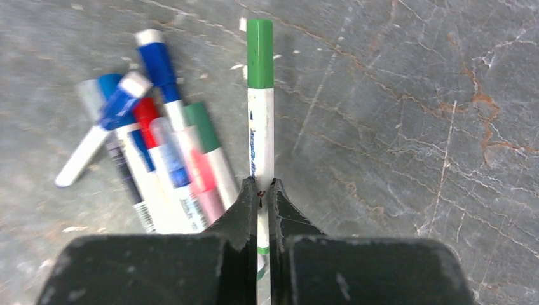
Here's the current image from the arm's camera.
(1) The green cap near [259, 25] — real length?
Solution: 29 mm
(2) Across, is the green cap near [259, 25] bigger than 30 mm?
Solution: no
